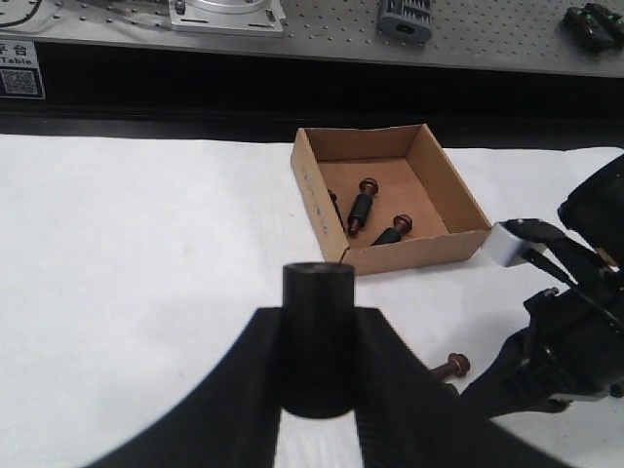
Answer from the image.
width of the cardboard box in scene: 0.158 meters
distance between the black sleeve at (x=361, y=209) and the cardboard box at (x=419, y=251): 0.071 meters
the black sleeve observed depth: 0.465 meters
